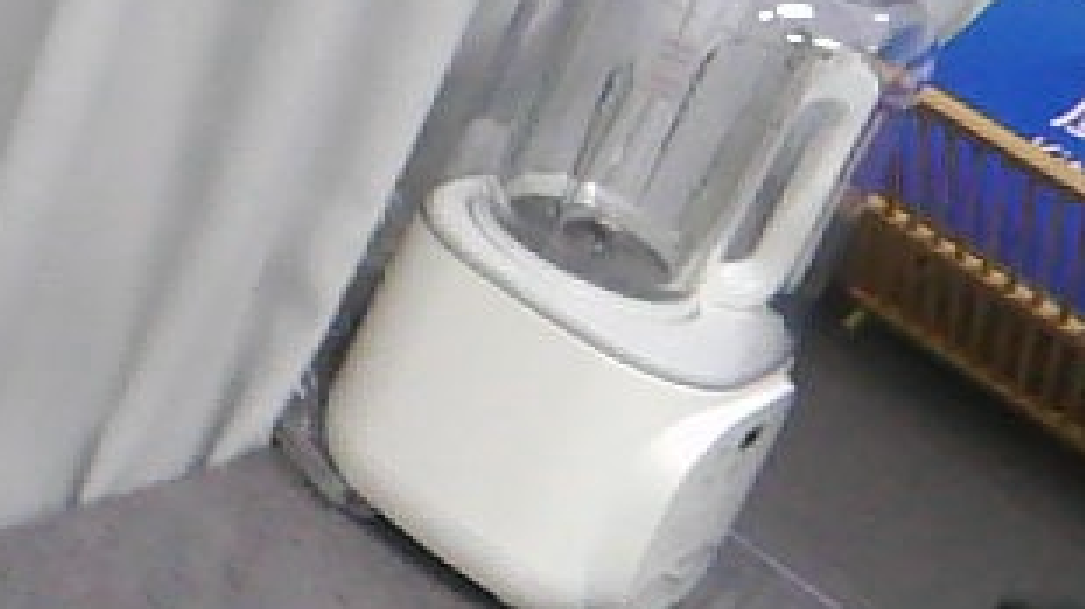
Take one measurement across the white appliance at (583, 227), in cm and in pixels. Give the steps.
Actual size ≈ 20.2 cm
Endpoints: (459, 165), (790, 331)
Size in the image = √((790 − 459)² + (331 − 165)²) = 370 px
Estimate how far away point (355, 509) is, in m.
0.901
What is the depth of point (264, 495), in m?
0.893
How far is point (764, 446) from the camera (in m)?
0.929
